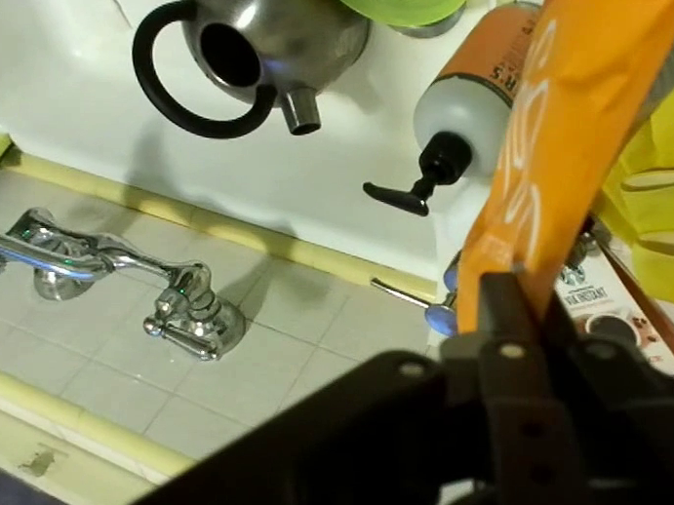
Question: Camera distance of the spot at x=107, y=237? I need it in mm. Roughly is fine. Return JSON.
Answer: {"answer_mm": 764}

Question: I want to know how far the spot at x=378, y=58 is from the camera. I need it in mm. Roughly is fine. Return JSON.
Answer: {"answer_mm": 796}

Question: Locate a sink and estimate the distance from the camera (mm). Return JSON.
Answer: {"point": [73, 42], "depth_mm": 1023}

